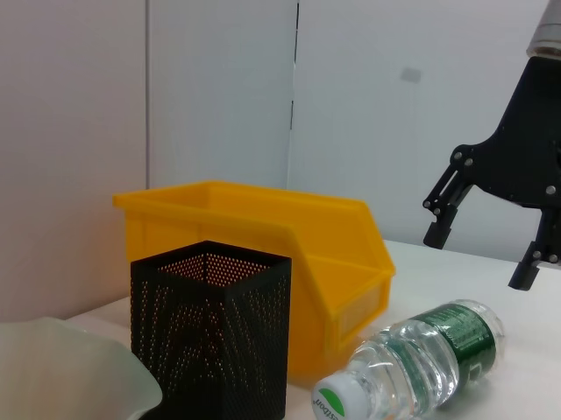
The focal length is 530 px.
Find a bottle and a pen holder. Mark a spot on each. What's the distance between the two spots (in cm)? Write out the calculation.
Bottle: pixel (419, 360), depth ≈ 34.7 cm
Pen holder: pixel (211, 301), depth ≈ 28.3 cm
Gap in the image plane ≈ 13.6 cm
Depth gap = 34.7 - 28.3 = 6.4 cm
Distance = √(gap in the image plane² + depth gap²) = √(13.6² + 6.4²) = 15.0 cm
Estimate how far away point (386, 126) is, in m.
0.85
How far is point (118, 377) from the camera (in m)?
0.31
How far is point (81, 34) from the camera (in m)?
0.47
